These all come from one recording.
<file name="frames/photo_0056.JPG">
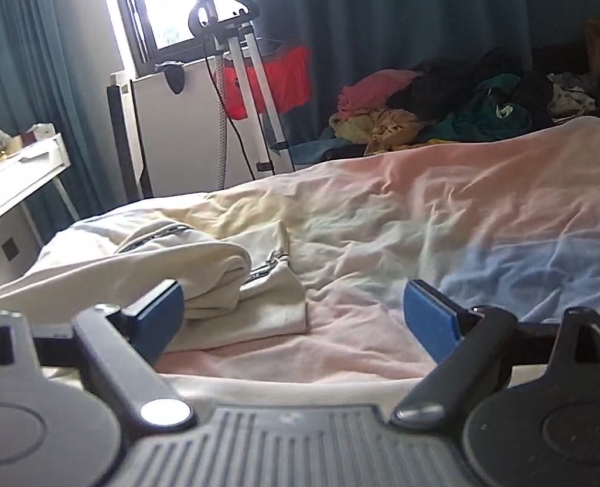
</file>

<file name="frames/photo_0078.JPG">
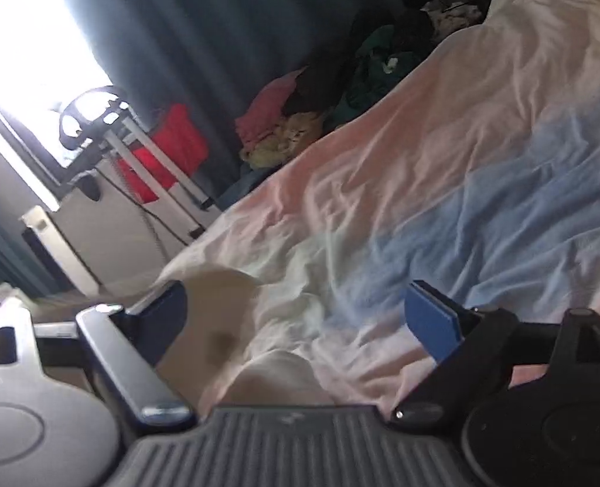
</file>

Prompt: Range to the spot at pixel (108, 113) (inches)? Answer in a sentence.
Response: It's about 47.7 inches away.

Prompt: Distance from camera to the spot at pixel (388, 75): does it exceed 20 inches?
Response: yes

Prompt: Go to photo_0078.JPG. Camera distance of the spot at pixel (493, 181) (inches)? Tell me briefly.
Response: Looks like 17.0 inches.

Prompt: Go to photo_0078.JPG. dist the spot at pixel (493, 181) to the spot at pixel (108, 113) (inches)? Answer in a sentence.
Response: I get 45.9 inches.

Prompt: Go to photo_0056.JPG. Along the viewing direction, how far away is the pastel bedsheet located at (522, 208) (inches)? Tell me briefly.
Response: About 22.4 inches from the camera.

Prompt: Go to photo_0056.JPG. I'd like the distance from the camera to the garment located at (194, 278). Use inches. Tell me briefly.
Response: Estimated at 20.3 inches.

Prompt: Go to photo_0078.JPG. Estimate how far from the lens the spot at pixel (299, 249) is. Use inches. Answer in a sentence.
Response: It's 22.7 inches away.

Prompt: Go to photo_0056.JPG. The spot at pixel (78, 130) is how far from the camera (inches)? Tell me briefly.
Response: Estimated at 71.9 inches.

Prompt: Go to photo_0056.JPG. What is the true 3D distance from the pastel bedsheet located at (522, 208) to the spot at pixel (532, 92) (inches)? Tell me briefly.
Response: Around 36.0 inches, point to point.

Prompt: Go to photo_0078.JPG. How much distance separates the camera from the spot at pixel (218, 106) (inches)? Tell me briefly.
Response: 63.8 inches or so.

